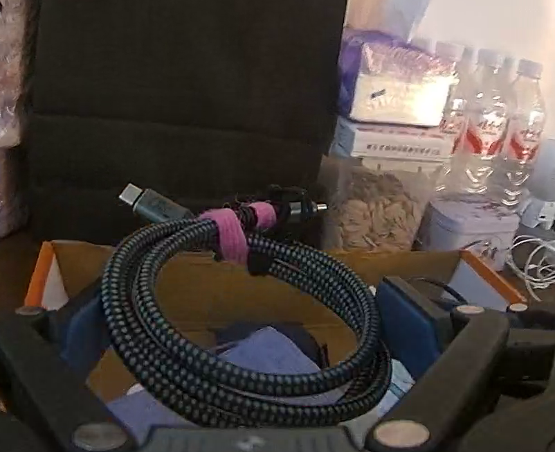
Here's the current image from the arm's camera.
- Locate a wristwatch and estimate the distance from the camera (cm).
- can't see any wristwatch
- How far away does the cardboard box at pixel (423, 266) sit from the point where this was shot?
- 41cm
